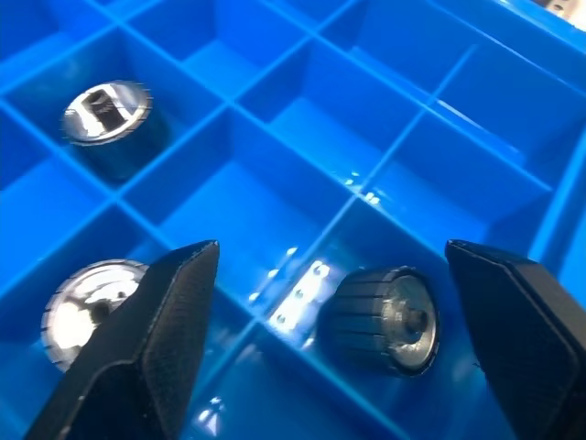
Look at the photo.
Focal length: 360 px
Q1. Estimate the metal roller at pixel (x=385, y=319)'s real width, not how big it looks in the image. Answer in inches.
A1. 1.6 in, roughly.

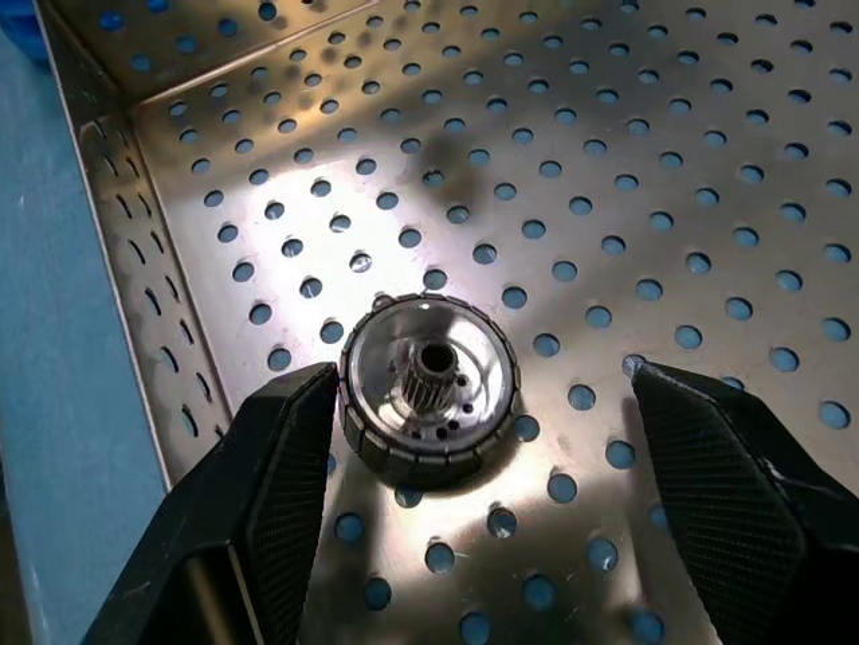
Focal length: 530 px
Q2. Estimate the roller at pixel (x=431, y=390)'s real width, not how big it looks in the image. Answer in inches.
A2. 1.4 in, roughly.

